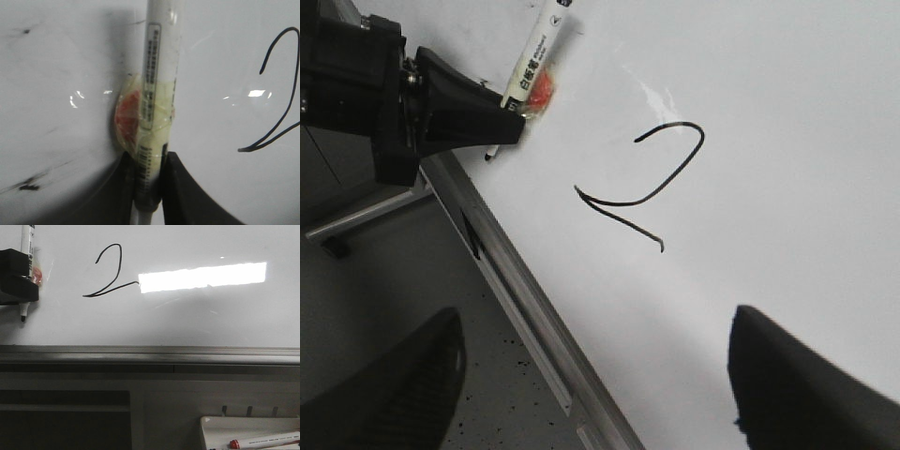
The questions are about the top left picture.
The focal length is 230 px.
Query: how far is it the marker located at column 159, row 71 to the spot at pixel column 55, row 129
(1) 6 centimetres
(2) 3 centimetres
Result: 1
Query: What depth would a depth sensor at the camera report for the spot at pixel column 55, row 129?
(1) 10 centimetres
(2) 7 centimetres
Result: 1
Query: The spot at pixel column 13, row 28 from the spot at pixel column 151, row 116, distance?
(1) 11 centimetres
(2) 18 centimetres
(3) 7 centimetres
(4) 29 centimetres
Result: 3
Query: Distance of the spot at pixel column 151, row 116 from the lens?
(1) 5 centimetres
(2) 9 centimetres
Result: 2
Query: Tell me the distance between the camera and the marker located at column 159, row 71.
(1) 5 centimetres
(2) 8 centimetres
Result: 2
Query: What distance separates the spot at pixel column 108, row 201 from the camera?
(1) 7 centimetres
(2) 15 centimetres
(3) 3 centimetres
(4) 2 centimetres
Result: 1
